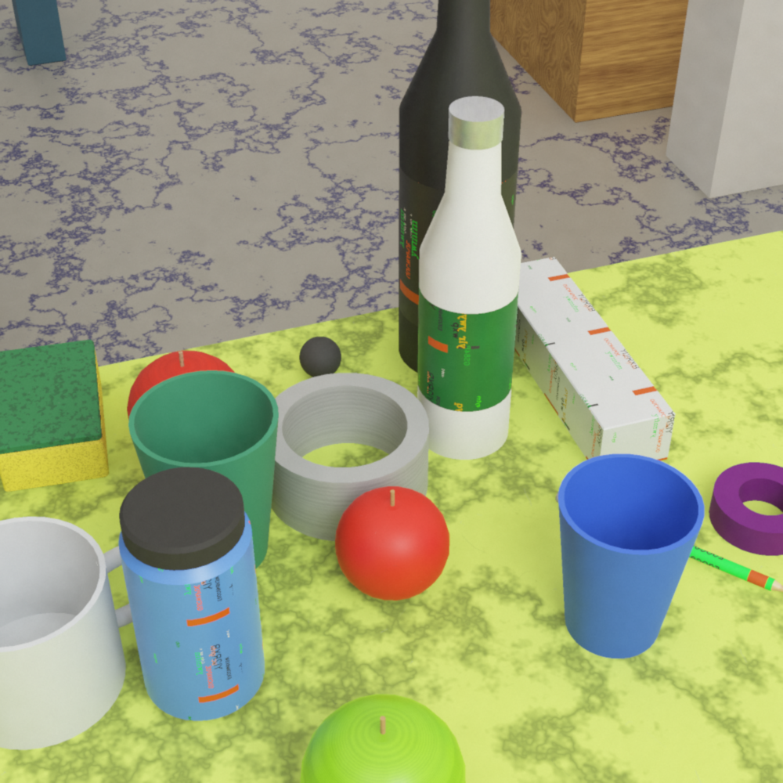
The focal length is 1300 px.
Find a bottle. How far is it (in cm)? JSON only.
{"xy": [469, 293], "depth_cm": 75.1}
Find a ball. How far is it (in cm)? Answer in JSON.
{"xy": [319, 356], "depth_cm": 87.8}
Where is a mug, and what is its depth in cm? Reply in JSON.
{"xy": [73, 657], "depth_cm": 63.8}
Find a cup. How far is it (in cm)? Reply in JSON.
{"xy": [616, 579], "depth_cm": 65.8}
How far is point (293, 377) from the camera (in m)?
0.90
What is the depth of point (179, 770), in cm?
65.3
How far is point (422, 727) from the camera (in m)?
0.59
